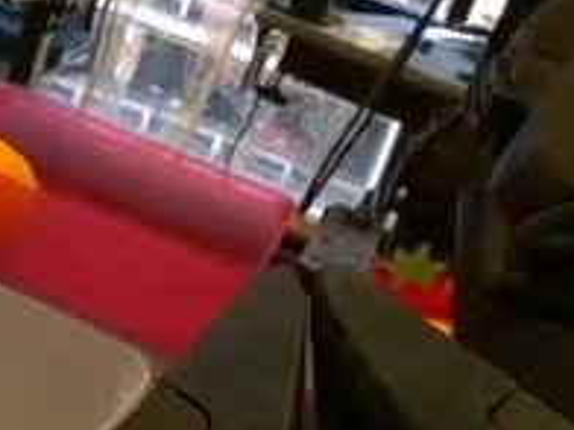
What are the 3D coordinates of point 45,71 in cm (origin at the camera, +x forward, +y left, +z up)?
(247.3, 65.0, 38.3)

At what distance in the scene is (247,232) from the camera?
0.694 m

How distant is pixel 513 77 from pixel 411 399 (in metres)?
0.370

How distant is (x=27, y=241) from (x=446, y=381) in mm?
509

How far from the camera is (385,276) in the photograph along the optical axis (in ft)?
2.439

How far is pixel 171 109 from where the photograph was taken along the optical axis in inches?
133.77

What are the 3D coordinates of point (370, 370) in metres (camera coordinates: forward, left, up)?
(0.080, -0.007, -0.013)

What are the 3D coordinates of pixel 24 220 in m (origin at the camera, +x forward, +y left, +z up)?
(0.555, 0.157, -0.003)

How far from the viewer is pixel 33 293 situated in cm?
56.5

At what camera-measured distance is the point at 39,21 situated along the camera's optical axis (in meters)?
2.219

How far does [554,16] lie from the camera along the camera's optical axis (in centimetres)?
44.8

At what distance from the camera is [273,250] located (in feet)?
2.270

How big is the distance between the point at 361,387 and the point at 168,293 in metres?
0.480

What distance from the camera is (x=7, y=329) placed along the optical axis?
0.414m

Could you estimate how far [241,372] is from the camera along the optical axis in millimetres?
79
